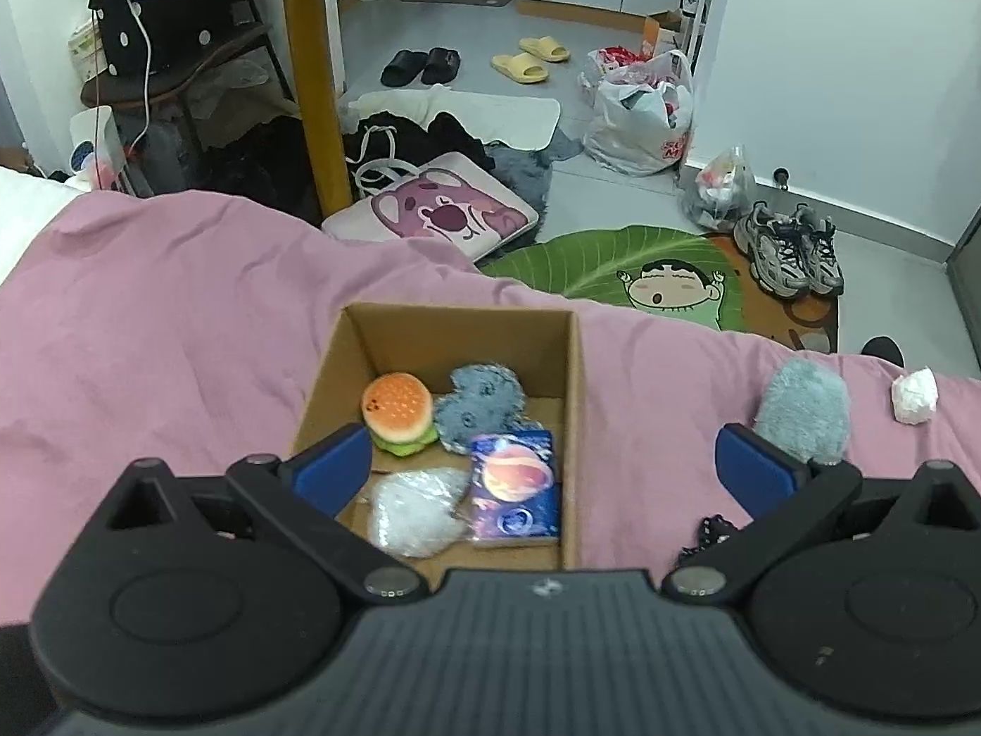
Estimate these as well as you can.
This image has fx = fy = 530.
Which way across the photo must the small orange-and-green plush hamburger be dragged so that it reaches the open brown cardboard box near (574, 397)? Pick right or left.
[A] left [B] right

B

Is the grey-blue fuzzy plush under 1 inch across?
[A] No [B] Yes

A

